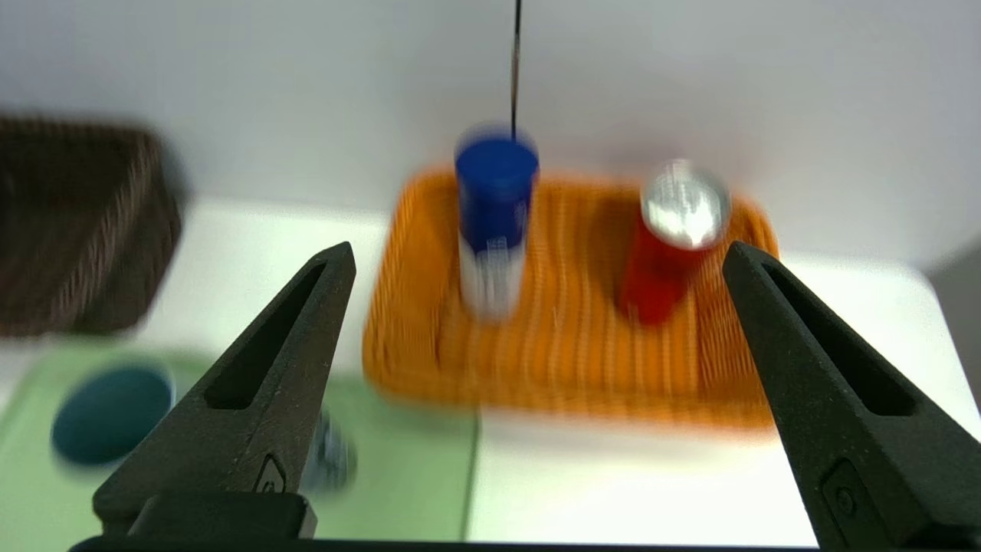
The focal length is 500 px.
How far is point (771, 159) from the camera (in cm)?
38.1
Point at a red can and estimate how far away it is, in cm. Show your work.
Position in the image: (686, 202)
Edges: (636, 223), (699, 265)
Size in the image = sqrt((699 - 636)^2 + (265 - 223)^2) = 76 px
Real size ≈ 5.0 cm
Distance from the camera = focal length * real size / size in the image = 500 * 5.0 / 76 = 32.9 cm
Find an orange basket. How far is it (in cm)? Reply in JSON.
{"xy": [567, 361], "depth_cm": 41.8}
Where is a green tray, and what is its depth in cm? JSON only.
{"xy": [403, 497], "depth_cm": 37.3}
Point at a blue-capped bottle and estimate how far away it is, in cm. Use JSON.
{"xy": [495, 156], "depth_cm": 29.3}
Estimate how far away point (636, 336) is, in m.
0.427
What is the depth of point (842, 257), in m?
0.476
